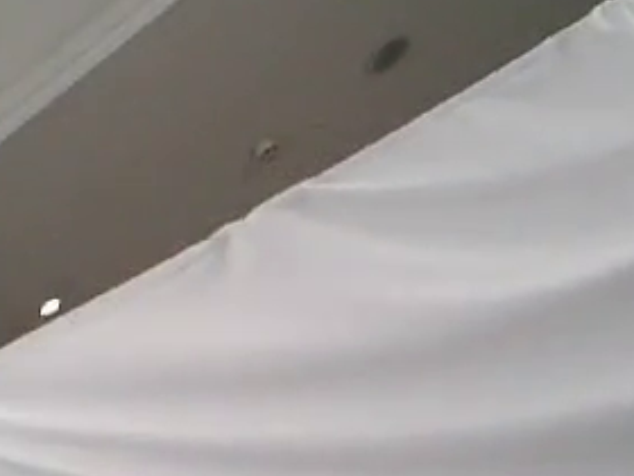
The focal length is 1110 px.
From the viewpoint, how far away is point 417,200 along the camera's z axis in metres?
1.291

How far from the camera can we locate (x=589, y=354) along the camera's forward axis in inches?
46.73

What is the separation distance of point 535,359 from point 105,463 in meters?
0.475

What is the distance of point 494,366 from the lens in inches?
47.29

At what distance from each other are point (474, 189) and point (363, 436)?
30.4cm

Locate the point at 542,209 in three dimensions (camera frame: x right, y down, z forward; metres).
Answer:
(0.241, -0.029, 1.254)

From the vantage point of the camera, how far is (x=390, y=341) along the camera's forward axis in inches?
48.23

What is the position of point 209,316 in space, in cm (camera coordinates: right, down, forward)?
(-12.3, 9.0, 127.4)

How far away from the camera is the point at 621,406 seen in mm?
1158

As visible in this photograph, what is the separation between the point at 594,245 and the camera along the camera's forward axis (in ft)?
4.010

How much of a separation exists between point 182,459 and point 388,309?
28.0 centimetres

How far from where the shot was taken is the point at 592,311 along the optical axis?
3.916ft

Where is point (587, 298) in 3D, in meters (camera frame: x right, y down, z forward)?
(0.277, 0.063, 1.196)

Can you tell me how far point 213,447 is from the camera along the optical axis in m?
1.203

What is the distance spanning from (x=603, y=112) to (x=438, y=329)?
293mm

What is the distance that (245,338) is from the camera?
1257mm

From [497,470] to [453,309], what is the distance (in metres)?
0.175

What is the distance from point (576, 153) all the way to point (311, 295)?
12.66 inches
